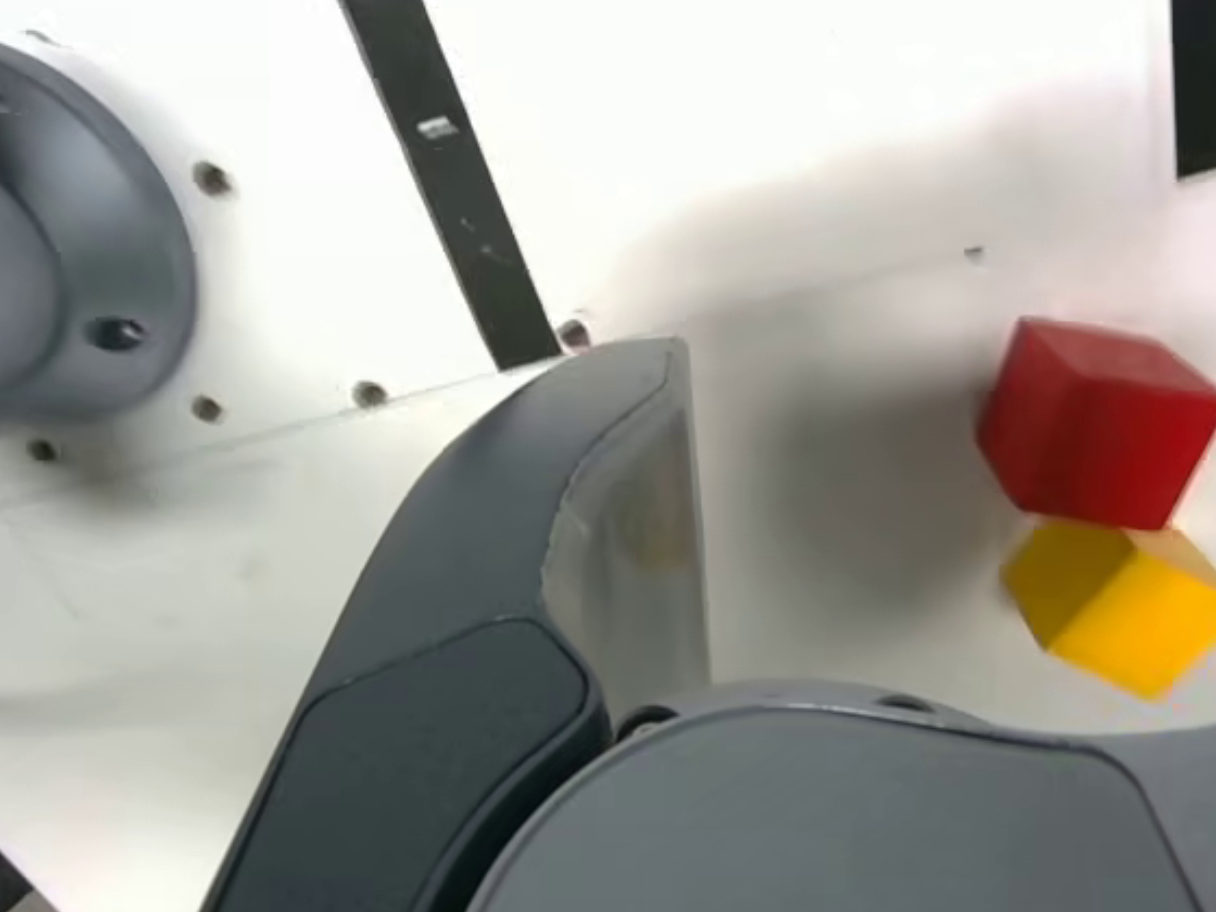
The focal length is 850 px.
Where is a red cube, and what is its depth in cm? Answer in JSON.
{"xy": [1099, 424], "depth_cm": 20.1}
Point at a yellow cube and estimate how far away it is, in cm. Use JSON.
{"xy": [1128, 604], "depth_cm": 22.6}
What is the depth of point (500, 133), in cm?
21.6
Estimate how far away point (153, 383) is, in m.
0.242
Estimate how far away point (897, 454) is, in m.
0.254
